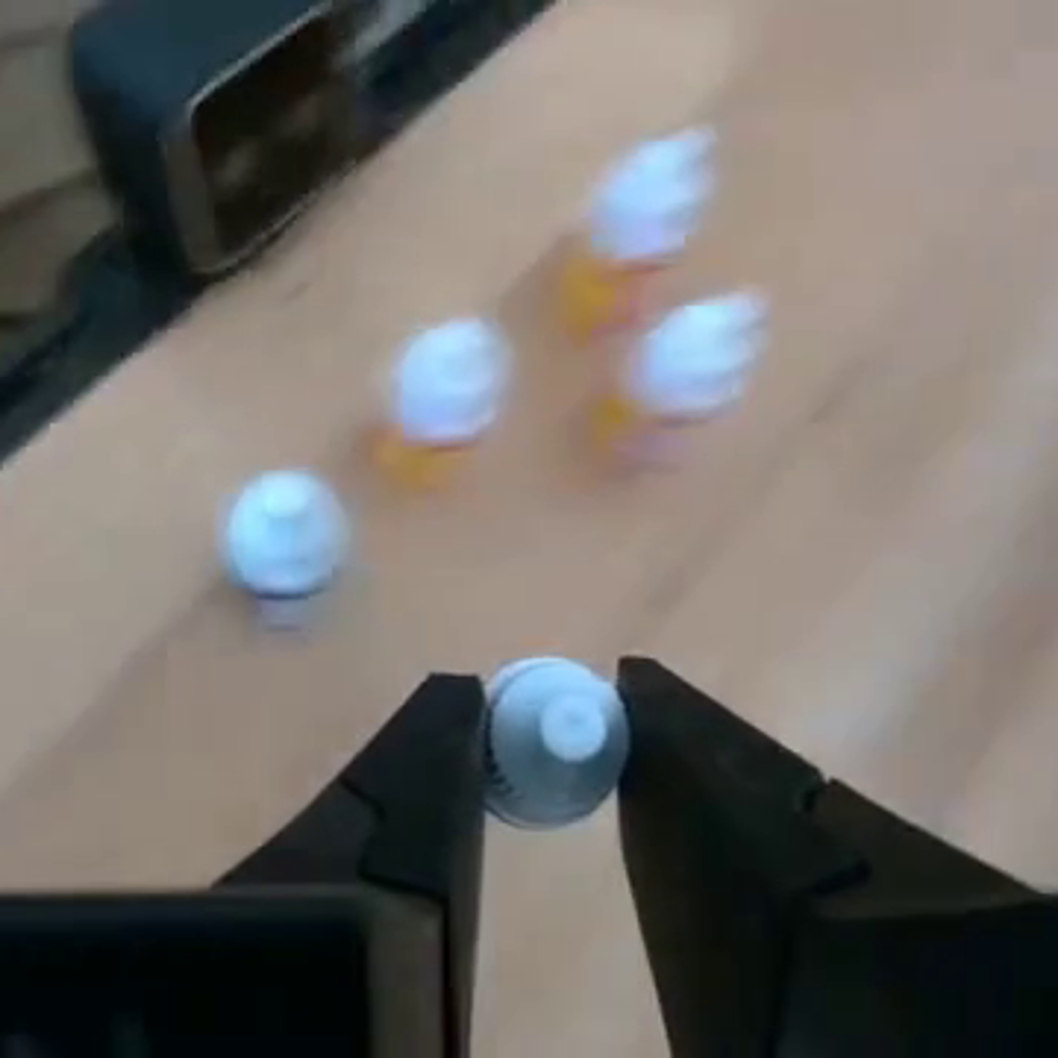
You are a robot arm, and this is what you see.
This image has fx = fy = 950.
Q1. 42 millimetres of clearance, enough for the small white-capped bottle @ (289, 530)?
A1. yep

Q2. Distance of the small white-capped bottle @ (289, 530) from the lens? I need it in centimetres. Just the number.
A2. 14.0

